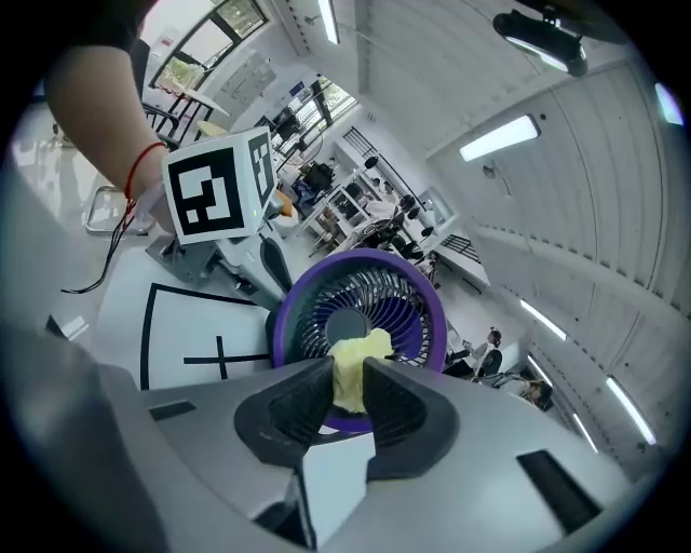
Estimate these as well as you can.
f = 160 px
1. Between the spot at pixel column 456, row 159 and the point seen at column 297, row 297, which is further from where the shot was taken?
The spot at pixel column 456, row 159
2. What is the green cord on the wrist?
The cord around the wrist is red, not green.
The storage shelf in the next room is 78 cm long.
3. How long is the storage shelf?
The storage shelf is 78 cm long.
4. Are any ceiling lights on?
Yes, several ceiling lights are on.
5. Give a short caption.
Gripper holding a pale yellow object
